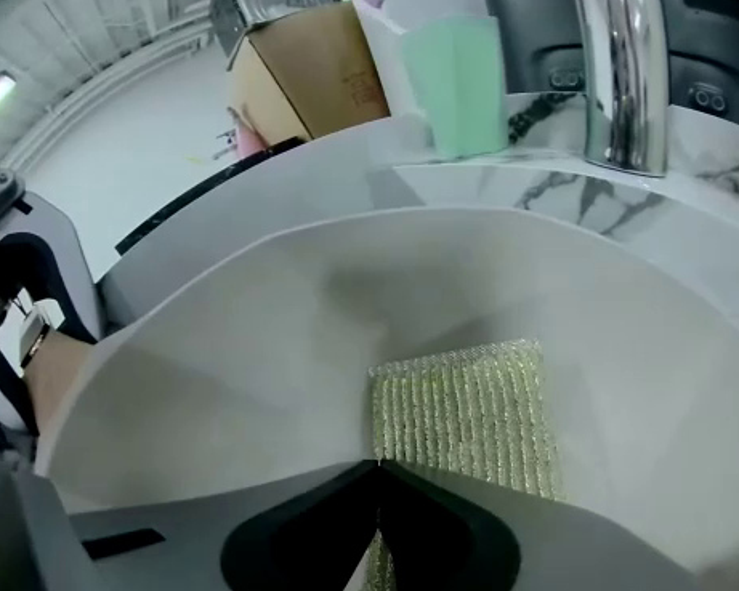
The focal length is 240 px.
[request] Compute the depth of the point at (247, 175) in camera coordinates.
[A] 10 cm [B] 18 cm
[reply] [B]
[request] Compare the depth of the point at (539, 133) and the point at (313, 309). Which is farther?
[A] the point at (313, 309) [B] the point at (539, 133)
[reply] [B]
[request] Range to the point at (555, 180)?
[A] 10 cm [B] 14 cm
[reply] [A]
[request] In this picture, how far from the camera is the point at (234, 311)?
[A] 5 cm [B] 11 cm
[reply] [B]
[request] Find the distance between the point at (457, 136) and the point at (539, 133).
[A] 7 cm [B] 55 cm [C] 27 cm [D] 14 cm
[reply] [A]
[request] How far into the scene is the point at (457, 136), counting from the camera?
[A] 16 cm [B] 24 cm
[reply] [A]
